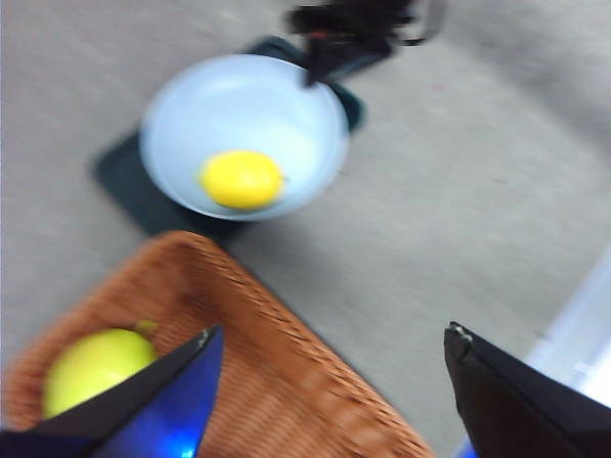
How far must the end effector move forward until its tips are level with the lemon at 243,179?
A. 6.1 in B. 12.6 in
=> B.
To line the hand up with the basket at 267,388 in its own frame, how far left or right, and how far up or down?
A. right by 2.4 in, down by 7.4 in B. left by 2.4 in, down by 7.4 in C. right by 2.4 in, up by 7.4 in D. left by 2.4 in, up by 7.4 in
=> B.
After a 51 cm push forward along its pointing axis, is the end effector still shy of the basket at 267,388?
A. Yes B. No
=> B.
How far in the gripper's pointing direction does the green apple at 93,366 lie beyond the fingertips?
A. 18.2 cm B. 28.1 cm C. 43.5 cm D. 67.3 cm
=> A.
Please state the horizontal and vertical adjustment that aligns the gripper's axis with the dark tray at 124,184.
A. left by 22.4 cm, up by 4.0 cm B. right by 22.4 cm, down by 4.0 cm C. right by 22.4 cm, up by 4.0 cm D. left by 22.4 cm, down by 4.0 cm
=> D.
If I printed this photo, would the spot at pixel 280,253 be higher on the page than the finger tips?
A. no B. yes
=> B.
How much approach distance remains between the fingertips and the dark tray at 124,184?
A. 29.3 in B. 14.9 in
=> B.
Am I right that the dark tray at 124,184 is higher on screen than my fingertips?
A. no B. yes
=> B.
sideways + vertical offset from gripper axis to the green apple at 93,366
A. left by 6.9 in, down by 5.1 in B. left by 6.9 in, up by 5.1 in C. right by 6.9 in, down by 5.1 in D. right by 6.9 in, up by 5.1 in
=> A.
